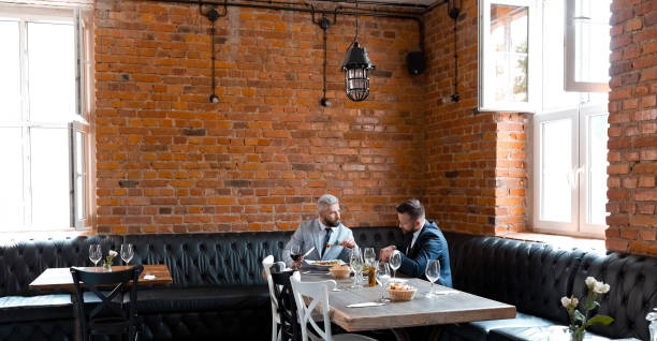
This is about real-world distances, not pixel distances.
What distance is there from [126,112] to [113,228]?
1.09 m

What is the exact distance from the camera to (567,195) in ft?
17.5

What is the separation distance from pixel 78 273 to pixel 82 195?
1.88 metres

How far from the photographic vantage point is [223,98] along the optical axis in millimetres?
6320

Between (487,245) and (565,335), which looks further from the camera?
(487,245)

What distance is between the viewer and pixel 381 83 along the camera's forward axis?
6.82 m

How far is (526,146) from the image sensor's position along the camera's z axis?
581 centimetres

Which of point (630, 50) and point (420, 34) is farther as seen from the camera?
point (420, 34)

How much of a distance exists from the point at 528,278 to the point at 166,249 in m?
3.13

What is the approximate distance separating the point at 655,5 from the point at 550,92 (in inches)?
63.1

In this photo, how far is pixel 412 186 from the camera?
695 centimetres

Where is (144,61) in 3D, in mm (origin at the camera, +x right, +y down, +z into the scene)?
(-1717, -1016, 6117)

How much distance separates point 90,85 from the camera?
632cm

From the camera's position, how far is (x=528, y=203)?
5.82m

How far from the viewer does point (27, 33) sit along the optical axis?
626 cm

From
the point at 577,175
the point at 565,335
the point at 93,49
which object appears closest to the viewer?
the point at 565,335

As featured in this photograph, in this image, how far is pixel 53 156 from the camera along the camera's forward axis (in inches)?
250

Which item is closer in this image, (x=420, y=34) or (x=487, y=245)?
(x=487, y=245)

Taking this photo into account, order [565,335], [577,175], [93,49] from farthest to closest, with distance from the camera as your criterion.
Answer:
[93,49], [577,175], [565,335]

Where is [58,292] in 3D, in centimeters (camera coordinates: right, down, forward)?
(-232, 105, 564)

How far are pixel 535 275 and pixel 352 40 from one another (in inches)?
123

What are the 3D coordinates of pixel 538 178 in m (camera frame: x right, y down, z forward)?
(1.83, 0.07, 5.72)

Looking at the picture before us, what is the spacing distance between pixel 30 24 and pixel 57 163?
136cm
